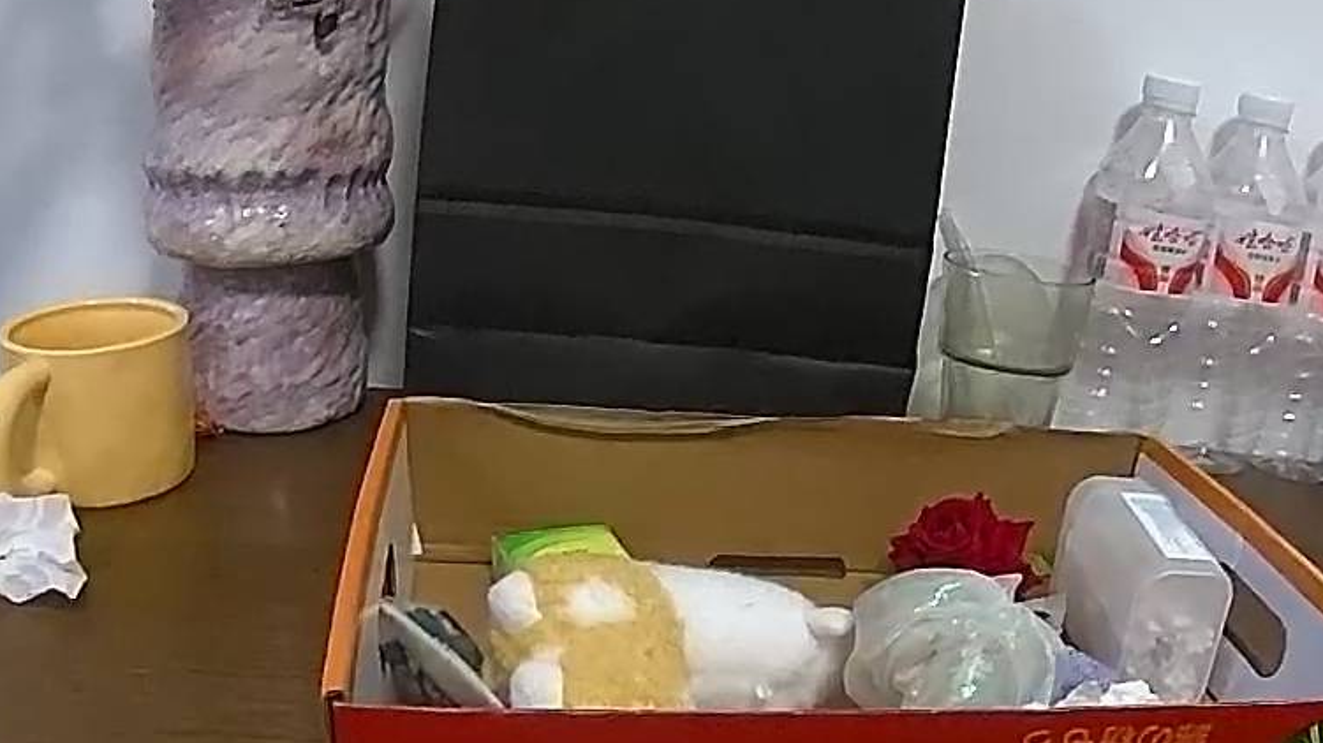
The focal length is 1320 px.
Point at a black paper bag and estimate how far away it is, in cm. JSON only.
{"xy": [689, 60], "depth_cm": 58.8}
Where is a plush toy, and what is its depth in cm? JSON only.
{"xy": [582, 625], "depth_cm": 38.9}
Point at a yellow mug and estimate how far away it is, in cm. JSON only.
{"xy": [92, 404], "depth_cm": 52.5}
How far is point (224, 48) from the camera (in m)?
0.547
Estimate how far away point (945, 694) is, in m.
0.390
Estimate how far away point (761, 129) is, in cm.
60.1
